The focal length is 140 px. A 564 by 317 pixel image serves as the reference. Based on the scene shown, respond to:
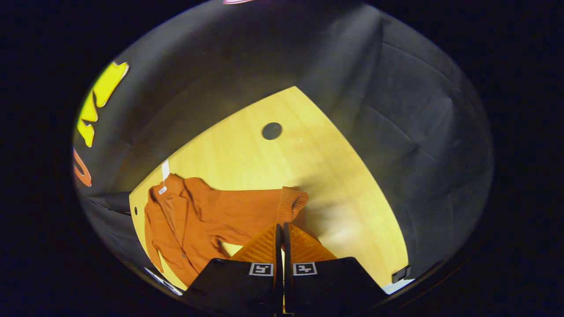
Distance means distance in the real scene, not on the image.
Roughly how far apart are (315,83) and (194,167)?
493 mm

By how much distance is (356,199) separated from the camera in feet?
0.80

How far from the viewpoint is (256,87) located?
35.3 cm

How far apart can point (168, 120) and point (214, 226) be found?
1.121ft

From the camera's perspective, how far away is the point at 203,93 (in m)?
0.28

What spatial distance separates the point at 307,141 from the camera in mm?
325

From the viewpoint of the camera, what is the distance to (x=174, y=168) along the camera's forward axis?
1.279 feet

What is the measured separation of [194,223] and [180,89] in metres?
0.37

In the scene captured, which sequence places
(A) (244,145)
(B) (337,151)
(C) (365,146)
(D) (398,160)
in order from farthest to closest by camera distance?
(C) (365,146)
(D) (398,160)
(A) (244,145)
(B) (337,151)

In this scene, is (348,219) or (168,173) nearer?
(348,219)

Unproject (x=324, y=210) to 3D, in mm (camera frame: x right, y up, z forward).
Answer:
(82, -107, 250)

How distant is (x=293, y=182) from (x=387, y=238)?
25.3 centimetres

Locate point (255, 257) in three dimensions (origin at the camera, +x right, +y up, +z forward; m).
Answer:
(-0.019, -0.075, 0.076)

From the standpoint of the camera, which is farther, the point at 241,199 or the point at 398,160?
the point at 398,160

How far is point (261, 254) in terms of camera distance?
80mm

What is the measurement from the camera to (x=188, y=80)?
8.42 inches

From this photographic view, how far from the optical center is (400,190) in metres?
0.54

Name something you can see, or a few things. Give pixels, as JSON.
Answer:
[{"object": "sleeve cuff", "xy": [291, 203]}]
